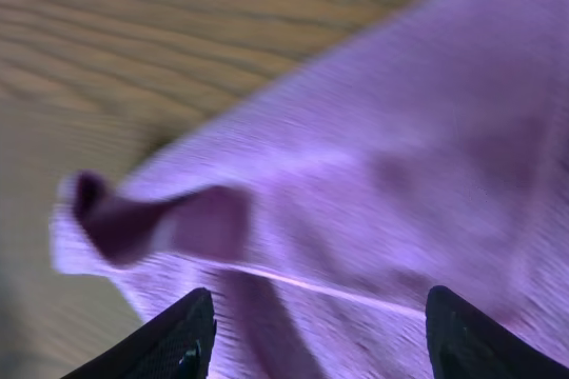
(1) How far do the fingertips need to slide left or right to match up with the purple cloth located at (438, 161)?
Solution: Best guess: 53 mm right.
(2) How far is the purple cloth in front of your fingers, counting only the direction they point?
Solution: Approximately 67 mm.
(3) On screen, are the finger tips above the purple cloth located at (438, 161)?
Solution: No.
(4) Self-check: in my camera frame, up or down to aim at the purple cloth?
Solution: Up.
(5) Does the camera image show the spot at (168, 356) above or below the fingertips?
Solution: The spot at (168, 356) appears below the fingertips in the camera image.
